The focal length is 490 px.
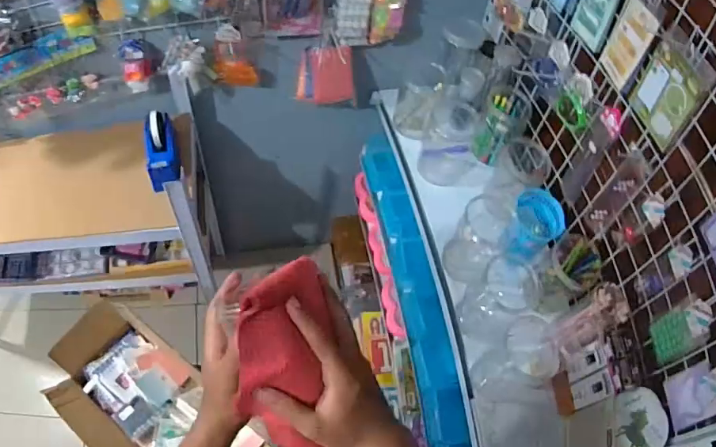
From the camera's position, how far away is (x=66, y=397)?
780 mm

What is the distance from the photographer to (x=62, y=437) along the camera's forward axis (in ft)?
4.118

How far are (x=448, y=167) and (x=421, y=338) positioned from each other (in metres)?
0.344

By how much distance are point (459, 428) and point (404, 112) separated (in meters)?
0.633

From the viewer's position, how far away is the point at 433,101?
94.4cm

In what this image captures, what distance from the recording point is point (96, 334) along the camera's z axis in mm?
888

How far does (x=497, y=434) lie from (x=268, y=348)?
20.45 inches

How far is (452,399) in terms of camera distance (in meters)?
0.847

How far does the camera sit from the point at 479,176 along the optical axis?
39.77 inches

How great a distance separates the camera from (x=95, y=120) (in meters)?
0.961

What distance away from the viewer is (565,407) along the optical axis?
29.91 inches

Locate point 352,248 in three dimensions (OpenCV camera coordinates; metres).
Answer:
(-0.018, 0.077, 1.491)

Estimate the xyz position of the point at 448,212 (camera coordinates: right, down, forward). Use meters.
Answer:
(0.180, -0.020, 0.952)

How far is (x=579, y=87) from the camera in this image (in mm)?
769

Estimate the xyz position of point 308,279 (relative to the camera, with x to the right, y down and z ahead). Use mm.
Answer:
(-45, 51, 441)
